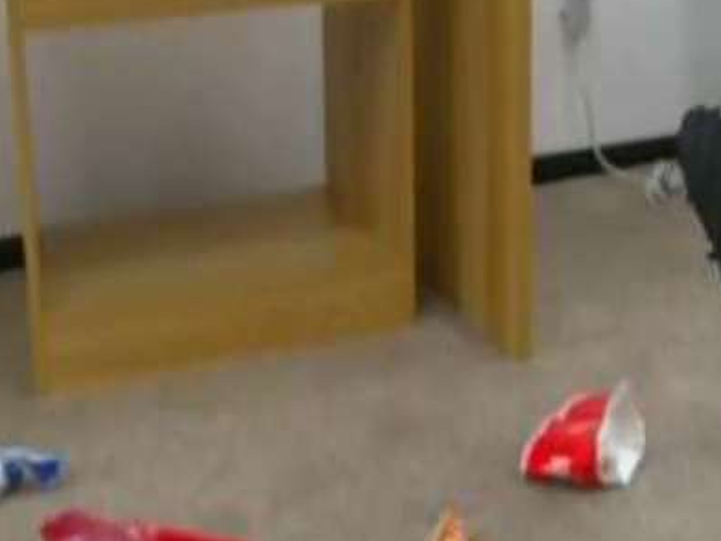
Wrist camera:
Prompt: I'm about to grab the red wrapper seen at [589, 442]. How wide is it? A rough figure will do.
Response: ~12 cm

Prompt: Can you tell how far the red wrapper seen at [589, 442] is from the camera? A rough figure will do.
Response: ~100 cm

